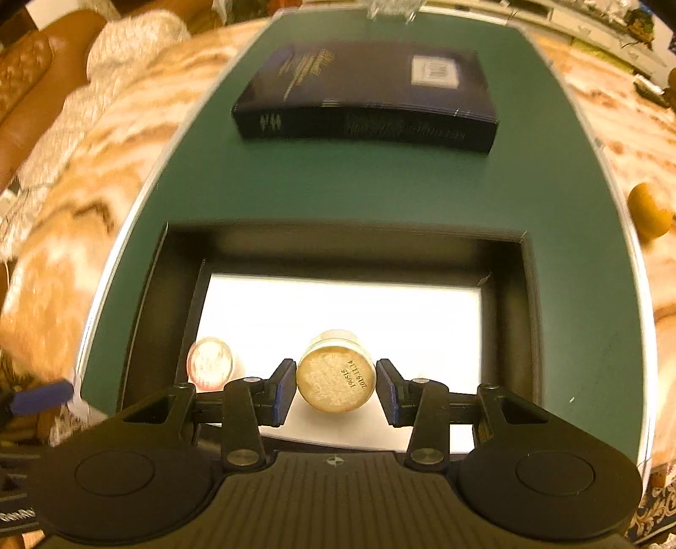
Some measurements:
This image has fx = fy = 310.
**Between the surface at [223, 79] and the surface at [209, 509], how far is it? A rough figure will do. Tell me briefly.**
About 21 inches, straight-line.

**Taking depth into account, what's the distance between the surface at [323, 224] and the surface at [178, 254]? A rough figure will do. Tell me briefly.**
Estimated: 5 inches.

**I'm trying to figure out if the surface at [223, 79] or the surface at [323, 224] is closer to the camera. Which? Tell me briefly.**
Closer: the surface at [323, 224]

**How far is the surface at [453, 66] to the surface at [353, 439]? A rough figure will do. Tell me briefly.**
Straight line: 15 inches.

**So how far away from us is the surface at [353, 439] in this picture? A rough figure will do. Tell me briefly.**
8 inches or so.

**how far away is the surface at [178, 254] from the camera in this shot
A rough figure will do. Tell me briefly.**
9 inches from the camera.

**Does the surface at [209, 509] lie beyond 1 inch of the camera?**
Yes

